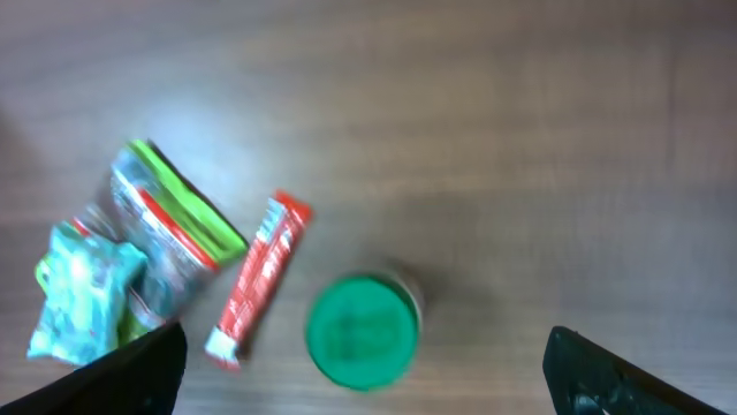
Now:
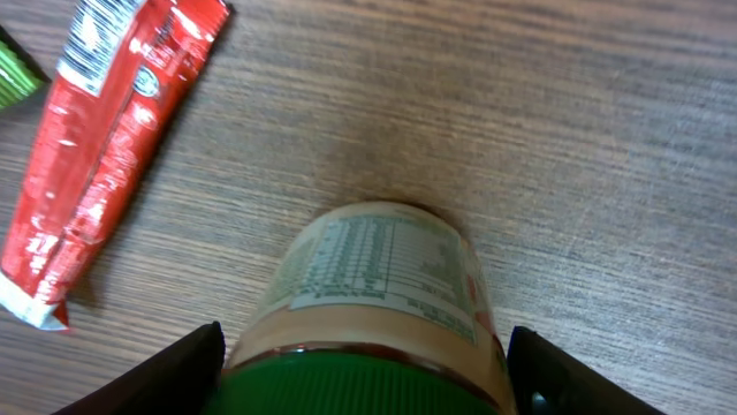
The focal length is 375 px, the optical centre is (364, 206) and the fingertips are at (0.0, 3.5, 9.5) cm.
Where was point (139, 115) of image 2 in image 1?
[281, 250]
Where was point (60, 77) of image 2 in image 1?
[256, 238]
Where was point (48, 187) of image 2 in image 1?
[245, 284]
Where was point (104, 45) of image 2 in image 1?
[272, 225]
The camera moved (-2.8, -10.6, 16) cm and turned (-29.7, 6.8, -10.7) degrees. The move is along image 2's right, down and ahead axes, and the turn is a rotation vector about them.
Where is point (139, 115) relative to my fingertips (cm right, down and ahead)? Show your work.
Match in image 1: (281, 250)
Lens distortion: small
Without the rotation = (281, 250) rotated by (29.7, -6.8, 10.7) degrees = (234, 21)
Parallax in x = 234 - 139 = 95 px
Pixels from centre = 234 - 364 = -130 px
Depth = (focal length * move right - pixels from centre * move ahead) / parallax = (375 * (-2.8) - (-130) * 16) / 95 = (-1050 - (-2080)) / 95 = 1030 / 95 = 10.8 cm
Right of the camera = (x - centre x) * depth / focal length = (139 - 364) * 10.8 / 375 = -6.5 cm
Down from the camera = (y - centre y) * depth / focal length = (115 - 206) * 10.8 / 375 = -2.6 cm
Offset = (right, down, depth) - fingertips = (-6.5, -2.6, 10.8) - (0.0, 3.5, 9.5) = (-6.5, -6.1, 1.3) cm
Between the fingers? no
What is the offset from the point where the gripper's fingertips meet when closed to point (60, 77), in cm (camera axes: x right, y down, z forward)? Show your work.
Match in image 1: (256, 238)
Lens distortion: small
Without the rotation = (256, 238) rotated by (29.7, -6.8, 10.7) degrees = (205, 0)
Parallax in x = 205 - 60 = 145 px
Pixels from centre = 205 - 364 = -159 px
Depth = (focal length * move right - pixels from centre * move ahead) / parallax = (375 * (-2.8) - (-159) * 16) / 145 = (-1050 - (-2544)) / 145 = 1494 / 145 = 10.3 cm
Right of the camera ~ -8.5 cm
Down from the camera ~ -3.6 cm
Offset = (right, down, depth) - fingertips = (-8.5, -3.6, 10.3) - (0.0, 3.5, 9.5) = (-8.5, -7.1, 0.8) cm
Between the fingers? no
